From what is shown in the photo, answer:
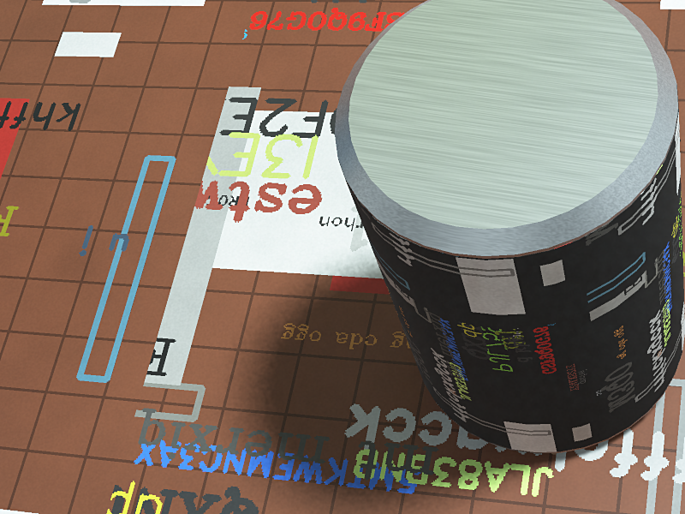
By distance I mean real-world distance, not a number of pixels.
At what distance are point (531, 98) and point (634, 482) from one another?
4.69 inches

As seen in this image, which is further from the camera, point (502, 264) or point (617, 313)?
point (617, 313)

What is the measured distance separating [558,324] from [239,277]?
0.139 meters

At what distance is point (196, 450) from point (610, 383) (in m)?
0.122

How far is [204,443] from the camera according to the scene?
398mm

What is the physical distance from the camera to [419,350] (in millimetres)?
354

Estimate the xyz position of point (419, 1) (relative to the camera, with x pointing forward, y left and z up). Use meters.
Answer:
(0.465, -0.025, 0.084)

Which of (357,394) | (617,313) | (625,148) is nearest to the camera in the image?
(625,148)

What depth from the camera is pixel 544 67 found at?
11.87 inches

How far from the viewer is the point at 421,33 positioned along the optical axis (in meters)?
0.314

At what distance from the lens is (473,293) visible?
0.300 m

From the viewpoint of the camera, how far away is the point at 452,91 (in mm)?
304

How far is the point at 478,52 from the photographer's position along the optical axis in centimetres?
30.8

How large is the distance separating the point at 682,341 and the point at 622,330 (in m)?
0.053

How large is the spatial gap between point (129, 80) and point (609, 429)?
0.208 meters

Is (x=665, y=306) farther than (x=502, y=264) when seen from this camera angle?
Yes

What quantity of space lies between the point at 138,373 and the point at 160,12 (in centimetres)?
14.0

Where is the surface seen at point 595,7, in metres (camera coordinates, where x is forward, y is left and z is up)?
(0.307, -0.055, 0.054)

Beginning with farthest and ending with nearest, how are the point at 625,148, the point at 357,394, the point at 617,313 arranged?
the point at 357,394 → the point at 617,313 → the point at 625,148

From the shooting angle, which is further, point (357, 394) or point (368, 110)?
point (357, 394)

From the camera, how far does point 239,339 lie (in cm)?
41.3

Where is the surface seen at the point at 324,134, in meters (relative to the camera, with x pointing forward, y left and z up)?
(0.445, 0.006, 0.039)

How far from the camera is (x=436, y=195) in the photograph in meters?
0.291
